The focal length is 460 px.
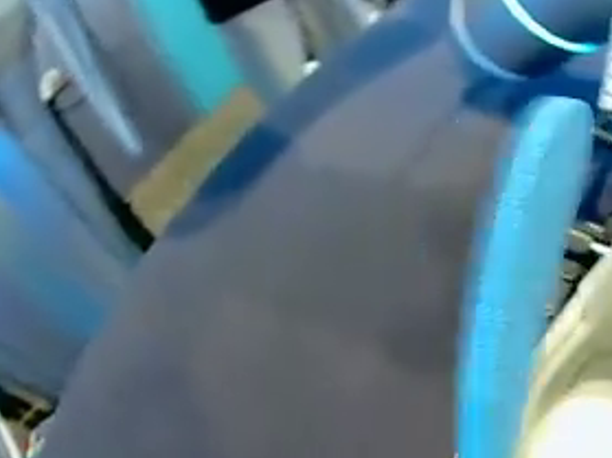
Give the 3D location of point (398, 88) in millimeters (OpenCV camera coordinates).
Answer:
(79, -138, 433)

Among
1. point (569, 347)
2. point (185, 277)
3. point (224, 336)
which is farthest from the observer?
point (185, 277)

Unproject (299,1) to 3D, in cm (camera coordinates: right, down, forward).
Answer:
(-7.2, -60.4, 114.0)

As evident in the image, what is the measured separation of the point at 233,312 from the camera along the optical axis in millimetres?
316

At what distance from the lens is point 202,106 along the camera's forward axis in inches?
97.09

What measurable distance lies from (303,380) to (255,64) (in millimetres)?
1063

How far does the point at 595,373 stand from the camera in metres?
0.114

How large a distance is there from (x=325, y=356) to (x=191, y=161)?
2082 mm

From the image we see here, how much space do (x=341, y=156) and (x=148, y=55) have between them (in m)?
2.140

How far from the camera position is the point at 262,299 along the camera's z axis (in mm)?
312

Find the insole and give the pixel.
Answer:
(514, 268)

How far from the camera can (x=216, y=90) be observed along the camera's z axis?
8.184ft

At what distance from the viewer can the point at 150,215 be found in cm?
205.2

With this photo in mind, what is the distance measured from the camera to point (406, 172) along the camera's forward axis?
0.341 metres

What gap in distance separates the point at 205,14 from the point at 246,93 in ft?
4.440

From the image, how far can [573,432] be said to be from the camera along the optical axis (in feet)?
0.363

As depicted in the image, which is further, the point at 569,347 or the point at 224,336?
the point at 224,336
